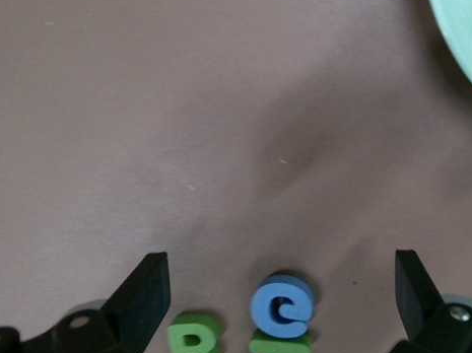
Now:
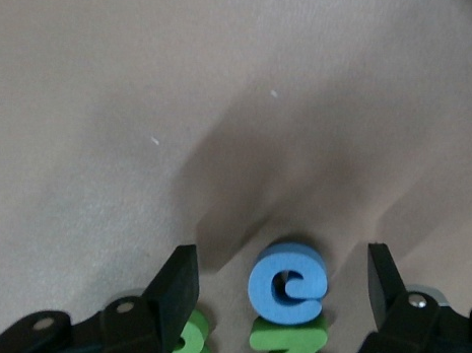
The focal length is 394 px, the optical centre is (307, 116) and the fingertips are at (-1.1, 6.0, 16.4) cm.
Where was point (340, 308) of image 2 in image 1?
[322, 330]
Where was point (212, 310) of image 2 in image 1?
[223, 318]
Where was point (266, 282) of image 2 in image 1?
[265, 303]
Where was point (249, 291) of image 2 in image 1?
[251, 308]
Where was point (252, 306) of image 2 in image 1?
[252, 320]
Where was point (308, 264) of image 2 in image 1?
[298, 294]
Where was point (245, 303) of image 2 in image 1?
[248, 317]
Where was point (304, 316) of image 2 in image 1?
[292, 333]
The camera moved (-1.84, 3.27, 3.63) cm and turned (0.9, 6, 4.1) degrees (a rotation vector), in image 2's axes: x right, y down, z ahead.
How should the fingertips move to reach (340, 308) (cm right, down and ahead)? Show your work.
Match in image 1: (322, 330)
Lens distortion: small
Without the rotation = (322, 330) rotated by (-0.9, -6, -4.1) degrees = (296, 338)
Disparity in x = 296 − 340 = -44 px
Pixels from centre = 296 − 307 = -11 px
Depth = (focal length × move right − pixels from centre × move ahead) ÷ disparity = (394 × (-1.84) − (-11) × 3.63) ÷ (-44) = (-724.96 − (-39.93)) ÷ (-44) = -685.03 ÷ (-44) = 15.6 cm
Right of the camera = (x − centre x) × depth ÷ focal length = (340 − 307) × 15.6 ÷ 394 = 1.3 cm
Down from the camera = (y − centre y) × depth ÷ focal length = (308 − 116) × 15.6 ÷ 394 = 7.6 cm
From the fingertips = (right, down, depth) − fingertips = (1.3, 7.6, 15.6) − (-1.1, 6.0, 16.4) = (2.4, 1.6, -0.8) cm
Would closing now pinch that exact spot? maybe
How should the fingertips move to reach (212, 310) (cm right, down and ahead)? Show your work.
Match in image 1: (223, 318)
Lens distortion: small
Without the rotation = (223, 318) rotated by (-0.9, -6, -4.1) degrees = (193, 339)
Disparity in y = 339 − 310 = 29 px
Pixels from centre = 339 − 116 = 223 px
Depth = (focal length × move down − pixels from centre × move ahead) ÷ disparity = (394 × 3.27 − 223 × 3.63) ÷ 29 = (1288.38 − 809.49) ÷ 29 = 478.89 ÷ 29 = 16.5 cm
Right of the camera = (x − centre x) × depth ÷ focal length = (212 − 307) × 16.5 ÷ 394 = -4.0 cm
Down from the camera = (y − centre y) × depth ÷ focal length = (310 − 116) × 16.5 ÷ 394 = 8.1 cm
From the fingertips = (right, down, depth) − fingertips = (-4.0, 8.1, 16.5) − (-1.1, 6.0, 16.4) = (-2.9, 2.1, 0.1) cm
Would closing now pinch that exact spot? no
